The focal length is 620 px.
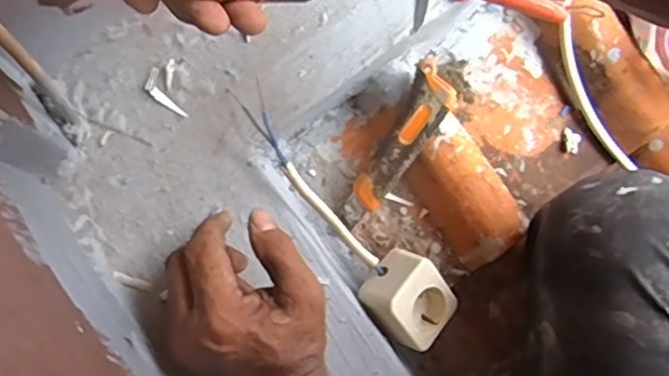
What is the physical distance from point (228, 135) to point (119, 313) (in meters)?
0.153

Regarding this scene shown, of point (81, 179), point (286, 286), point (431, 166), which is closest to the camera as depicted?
point (286, 286)

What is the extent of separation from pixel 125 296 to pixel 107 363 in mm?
96

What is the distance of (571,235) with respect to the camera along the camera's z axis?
1.469 feet

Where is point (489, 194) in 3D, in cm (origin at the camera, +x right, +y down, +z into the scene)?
(13.4, 0.5, 53.6)

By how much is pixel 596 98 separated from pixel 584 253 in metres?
0.197

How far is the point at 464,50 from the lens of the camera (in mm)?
581

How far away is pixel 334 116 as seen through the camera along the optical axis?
56.1 cm

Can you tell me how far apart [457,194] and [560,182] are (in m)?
0.113

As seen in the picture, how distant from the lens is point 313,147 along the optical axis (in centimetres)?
55.7

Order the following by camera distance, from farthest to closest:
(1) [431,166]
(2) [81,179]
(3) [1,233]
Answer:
1. (1) [431,166]
2. (2) [81,179]
3. (3) [1,233]

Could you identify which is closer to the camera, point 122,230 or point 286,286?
point 286,286

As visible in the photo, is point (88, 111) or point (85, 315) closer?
point (85, 315)

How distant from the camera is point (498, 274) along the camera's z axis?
0.558 m

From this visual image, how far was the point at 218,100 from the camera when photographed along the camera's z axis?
477 mm

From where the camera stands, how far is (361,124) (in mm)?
562

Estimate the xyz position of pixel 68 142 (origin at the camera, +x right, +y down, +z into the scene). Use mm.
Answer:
(-190, -32, 441)

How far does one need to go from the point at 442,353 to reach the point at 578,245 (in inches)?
7.21

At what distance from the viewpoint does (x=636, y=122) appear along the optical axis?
0.558 m

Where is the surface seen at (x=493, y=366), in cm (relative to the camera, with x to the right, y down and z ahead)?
(14.6, 16.4, 56.9)

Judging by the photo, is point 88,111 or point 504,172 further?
point 504,172

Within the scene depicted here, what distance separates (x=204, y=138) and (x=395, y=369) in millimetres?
231

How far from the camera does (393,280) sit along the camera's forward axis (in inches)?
19.37
